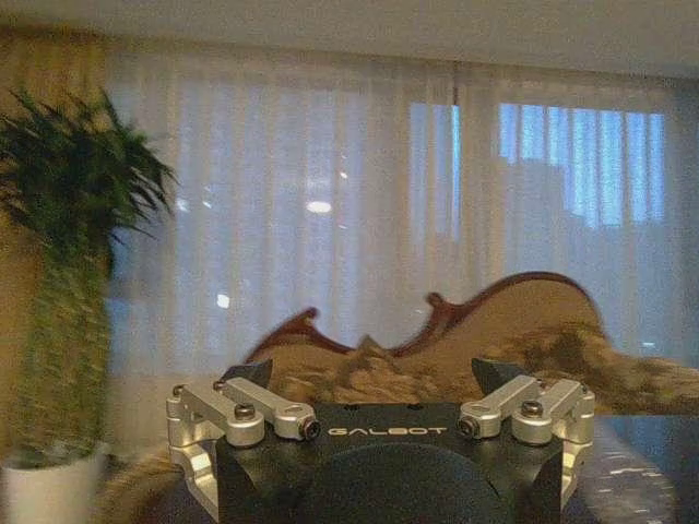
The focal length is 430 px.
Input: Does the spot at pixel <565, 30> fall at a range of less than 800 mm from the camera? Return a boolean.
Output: False
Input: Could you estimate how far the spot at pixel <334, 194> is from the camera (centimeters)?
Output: 257.1 cm.
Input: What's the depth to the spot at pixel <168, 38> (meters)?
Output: 2.313 m.
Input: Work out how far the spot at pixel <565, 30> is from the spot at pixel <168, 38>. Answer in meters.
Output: 2.044 m.
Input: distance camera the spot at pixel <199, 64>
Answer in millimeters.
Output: 2491 mm.
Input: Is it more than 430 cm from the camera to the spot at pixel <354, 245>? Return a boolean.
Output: False
